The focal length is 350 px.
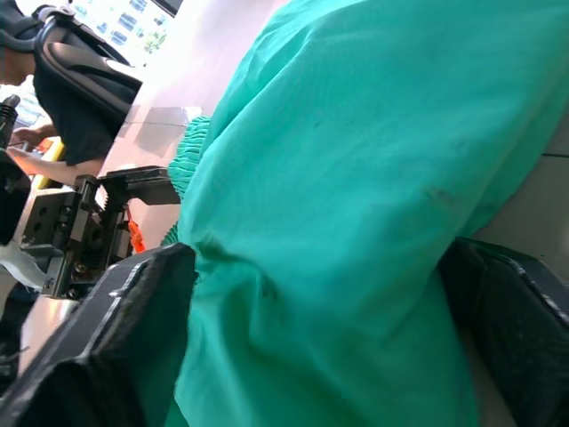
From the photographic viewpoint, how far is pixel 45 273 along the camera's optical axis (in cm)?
21.1

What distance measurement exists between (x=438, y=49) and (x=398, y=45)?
10mm

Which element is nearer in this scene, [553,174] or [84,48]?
[553,174]

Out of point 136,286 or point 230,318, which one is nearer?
point 136,286

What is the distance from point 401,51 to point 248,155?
5.0cm

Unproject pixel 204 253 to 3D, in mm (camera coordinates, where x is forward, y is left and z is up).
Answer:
(103, 24, -12)

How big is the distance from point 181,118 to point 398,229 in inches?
12.57

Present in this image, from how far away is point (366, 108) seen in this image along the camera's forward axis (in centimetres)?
9.0

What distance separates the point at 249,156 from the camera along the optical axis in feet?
0.339

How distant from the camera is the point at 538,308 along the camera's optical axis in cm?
6.3

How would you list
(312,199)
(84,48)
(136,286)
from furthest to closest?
(84,48), (312,199), (136,286)

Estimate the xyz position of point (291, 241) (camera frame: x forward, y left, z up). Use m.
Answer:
(0.088, -0.002, -0.007)

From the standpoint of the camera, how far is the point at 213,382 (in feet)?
0.300

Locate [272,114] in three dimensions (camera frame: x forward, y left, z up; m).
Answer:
(0.101, 0.004, 0.028)

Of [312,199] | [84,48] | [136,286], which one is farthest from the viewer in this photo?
[84,48]

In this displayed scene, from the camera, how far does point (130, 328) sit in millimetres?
59

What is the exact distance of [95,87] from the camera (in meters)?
0.867

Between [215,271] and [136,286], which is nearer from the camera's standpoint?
[136,286]

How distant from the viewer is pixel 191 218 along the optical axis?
0.367 ft

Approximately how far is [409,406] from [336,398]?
0.016 meters

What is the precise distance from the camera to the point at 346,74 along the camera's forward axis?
0.312ft

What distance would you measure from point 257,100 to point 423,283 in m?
0.069

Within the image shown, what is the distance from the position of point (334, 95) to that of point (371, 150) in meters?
0.022
